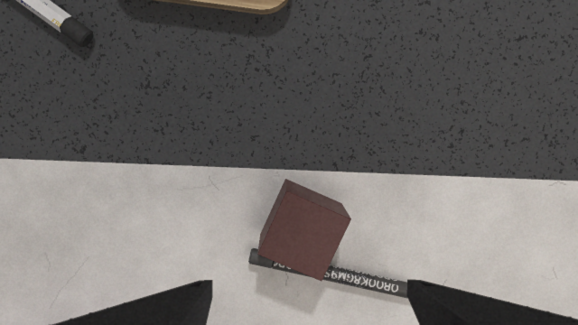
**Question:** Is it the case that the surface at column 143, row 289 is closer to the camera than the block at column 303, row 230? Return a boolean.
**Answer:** False

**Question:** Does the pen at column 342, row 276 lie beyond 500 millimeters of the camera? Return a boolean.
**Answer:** False

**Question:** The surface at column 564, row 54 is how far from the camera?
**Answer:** 255 millimeters

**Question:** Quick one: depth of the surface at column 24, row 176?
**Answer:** 256 millimeters

